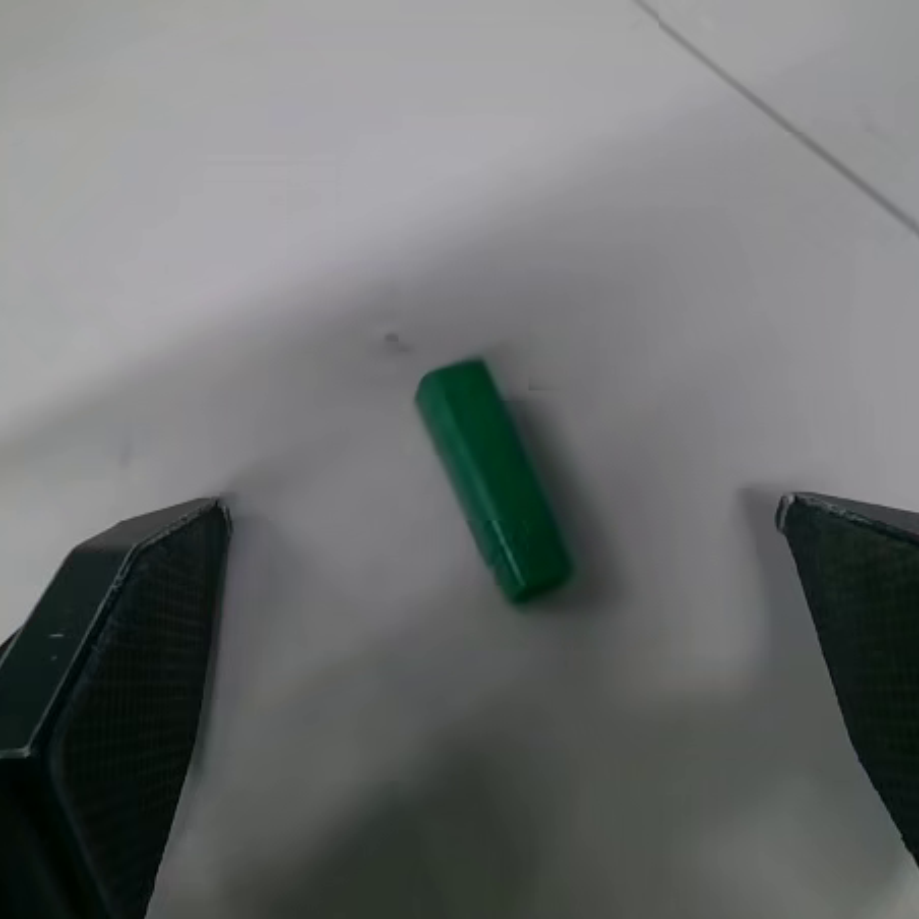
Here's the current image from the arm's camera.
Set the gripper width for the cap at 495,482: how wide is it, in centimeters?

1.1cm.

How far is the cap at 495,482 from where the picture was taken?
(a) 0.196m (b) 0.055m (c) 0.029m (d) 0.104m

d

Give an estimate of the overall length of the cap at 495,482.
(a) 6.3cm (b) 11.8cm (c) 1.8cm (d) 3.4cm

d

